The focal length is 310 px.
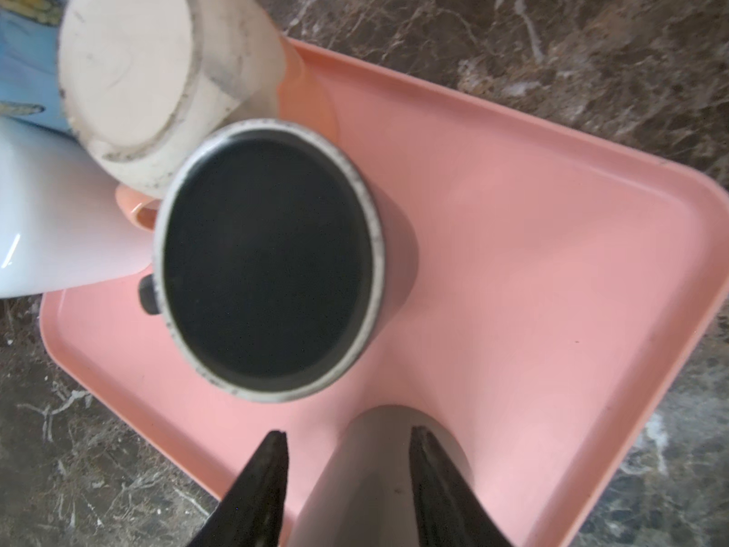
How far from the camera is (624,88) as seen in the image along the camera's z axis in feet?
0.48

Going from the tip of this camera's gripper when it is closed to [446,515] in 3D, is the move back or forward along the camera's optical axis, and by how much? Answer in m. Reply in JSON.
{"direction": "back", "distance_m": 0.028}

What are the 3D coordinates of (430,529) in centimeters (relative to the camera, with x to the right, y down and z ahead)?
(1.6, 6.1, 7.9)

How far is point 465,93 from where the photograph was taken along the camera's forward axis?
6.47 inches

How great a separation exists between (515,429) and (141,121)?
0.21 metres

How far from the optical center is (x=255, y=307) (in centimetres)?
9.2

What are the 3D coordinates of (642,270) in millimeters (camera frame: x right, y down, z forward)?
(127, -1, 147)

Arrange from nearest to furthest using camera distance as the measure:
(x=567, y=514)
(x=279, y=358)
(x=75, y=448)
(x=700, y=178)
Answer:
(x=279, y=358) → (x=700, y=178) → (x=567, y=514) → (x=75, y=448)

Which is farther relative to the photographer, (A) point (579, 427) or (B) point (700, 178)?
(A) point (579, 427)

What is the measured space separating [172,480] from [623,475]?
0.29 meters

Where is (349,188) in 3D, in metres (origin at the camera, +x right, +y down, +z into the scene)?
(-0.004, -0.021, 0.081)

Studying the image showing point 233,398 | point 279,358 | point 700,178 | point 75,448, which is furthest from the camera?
point 75,448

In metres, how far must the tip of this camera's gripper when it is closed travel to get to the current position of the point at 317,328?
0.04

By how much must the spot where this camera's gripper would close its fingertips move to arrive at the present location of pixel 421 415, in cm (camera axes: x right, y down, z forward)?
(3.7, 2.4, 7.8)

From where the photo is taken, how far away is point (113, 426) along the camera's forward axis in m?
0.24

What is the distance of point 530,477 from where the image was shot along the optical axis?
164mm

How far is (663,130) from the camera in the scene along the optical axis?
145 millimetres

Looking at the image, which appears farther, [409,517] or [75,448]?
[75,448]

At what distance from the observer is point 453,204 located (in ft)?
0.54

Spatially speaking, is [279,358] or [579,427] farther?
[579,427]

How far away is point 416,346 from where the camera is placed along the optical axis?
176mm

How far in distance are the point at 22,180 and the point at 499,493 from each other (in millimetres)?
278

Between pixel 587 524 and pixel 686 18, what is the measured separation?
22.7cm

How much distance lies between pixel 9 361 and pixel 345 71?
1.287ft

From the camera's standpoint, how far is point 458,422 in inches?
6.78

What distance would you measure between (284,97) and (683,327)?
192 mm

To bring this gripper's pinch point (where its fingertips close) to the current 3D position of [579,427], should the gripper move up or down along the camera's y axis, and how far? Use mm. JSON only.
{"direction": "down", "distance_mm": 22}
